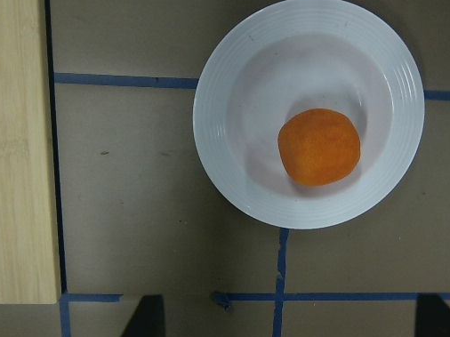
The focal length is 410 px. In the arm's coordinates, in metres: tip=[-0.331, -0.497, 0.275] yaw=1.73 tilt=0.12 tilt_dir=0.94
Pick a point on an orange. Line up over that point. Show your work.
Orange: at (317, 140)
Where the gripper would land: (246, 165)
Offset right in the picture ≈ 0.061 m
Offset up in the picture ≈ 0.030 m
Picture right, in the arm's axes = (cos(yaw), sin(yaw)) = (cos(1.73), sin(1.73)) = (-0.159, 0.987)
Picture up, in the arm's axes = (-sin(yaw), cos(yaw)) = (-0.987, -0.159)
Move = offset right × picture right + offset up × picture up = 0.061 × (-0.159, 0.987) + 0.030 × (-0.987, -0.159) = (-0.039, 0.055) m
New position = tip + move = (-0.331, -0.497) + (-0.039, 0.055) = (-0.370, -0.442) m
Length of the move = √((-0.039)² + 0.055²) = 0.067 m
Lined up before the move (within 0.02 m)? 0.067 ≥ 0.02, so no
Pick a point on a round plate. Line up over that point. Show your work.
Round plate: at (301, 54)
Where the gripper would land: (246, 165)
Offset right in the picture ≈ 0.058 m
Offset up in the picture ≈ 0.106 m
Picture right, in the arm's axes = (cos(yaw), sin(yaw)) = (cos(1.73), sin(1.73)) = (-0.159, 0.987)
Picture up, in the arm's axes = (-sin(yaw), cos(yaw)) = (-0.987, -0.159)
Move = offset right × picture right + offset up × picture up = 0.058 × (-0.159, 0.987) + 0.106 × (-0.987, -0.159) = (-0.114, 0.040) m
New position = tip + move = (-0.331, -0.497) + (-0.114, 0.040) = (-0.445, -0.457) m
Length of the move = √((-0.114)² + 0.040²) = 0.121 m
Lined up before the move (within 0.02 m)? 0.121 ≥ 0.02, so no
